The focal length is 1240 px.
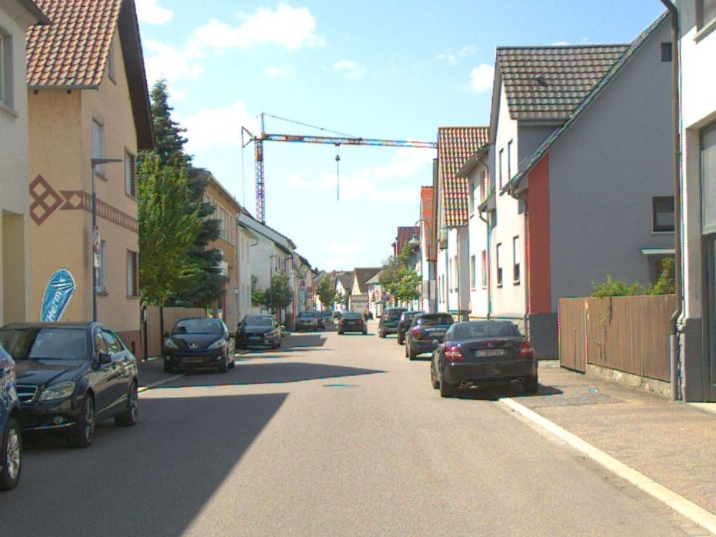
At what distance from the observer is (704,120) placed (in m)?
18.3

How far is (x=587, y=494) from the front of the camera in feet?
34.5

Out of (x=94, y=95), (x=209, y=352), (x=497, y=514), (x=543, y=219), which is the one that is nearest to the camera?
(x=497, y=514)

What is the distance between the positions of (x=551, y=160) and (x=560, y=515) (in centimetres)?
2678

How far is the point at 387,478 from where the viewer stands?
37.7 ft

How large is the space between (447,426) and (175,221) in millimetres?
28419

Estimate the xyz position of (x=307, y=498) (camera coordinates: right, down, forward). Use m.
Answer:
(-0.42, 1.82, 10.28)

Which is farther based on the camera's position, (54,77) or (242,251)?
(242,251)

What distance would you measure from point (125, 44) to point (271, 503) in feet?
89.5

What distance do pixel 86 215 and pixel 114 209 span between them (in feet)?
14.8

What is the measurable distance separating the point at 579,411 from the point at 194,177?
35.3m

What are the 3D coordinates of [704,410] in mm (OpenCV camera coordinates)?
(4895, 1906, 17424)

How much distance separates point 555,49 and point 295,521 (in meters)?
32.5

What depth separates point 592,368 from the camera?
26.8 meters

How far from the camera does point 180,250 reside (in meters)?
44.2

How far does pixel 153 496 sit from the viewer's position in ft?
34.7

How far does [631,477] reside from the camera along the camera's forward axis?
37.6 ft

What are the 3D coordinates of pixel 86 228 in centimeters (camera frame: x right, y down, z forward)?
(-632, -89, 2904)

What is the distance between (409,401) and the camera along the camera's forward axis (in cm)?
2109

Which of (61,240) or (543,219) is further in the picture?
(543,219)

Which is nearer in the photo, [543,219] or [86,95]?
[86,95]

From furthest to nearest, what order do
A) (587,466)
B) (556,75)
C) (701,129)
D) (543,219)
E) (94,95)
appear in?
(556,75) > (543,219) > (94,95) > (701,129) > (587,466)

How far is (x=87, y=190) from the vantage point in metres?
29.4
